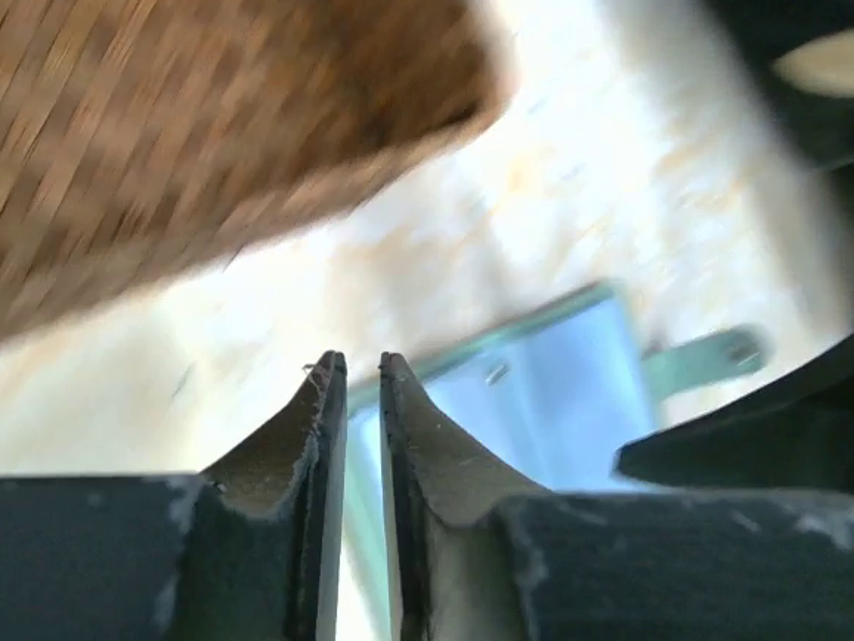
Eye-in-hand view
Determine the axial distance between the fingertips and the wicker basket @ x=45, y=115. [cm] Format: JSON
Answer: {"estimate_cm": 8.5}
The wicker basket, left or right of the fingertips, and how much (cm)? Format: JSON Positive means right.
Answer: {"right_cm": -9.8}
